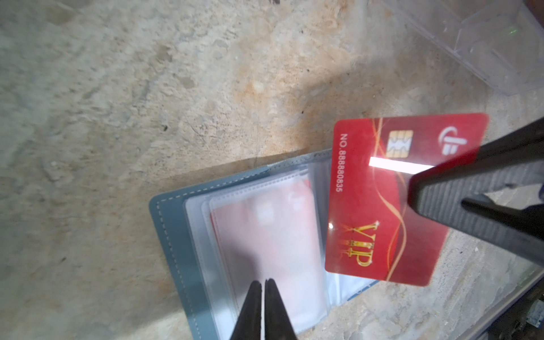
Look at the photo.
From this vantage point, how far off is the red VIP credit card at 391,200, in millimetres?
From the lens, the red VIP credit card at 391,200 is about 92 millimetres away.

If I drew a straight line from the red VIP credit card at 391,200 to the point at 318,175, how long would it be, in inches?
As the crow flies, the red VIP credit card at 391,200 to the point at 318,175 is 1.4 inches.

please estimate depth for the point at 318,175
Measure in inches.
The camera is separated from the point at 318,175 by 4.3 inches.

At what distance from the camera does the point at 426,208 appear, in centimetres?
In camera coordinates, the point at 426,208 has a depth of 8.3 centimetres.

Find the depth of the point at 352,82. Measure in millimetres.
The point at 352,82 sits 119 millimetres from the camera.

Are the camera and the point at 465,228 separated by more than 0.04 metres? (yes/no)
Yes.

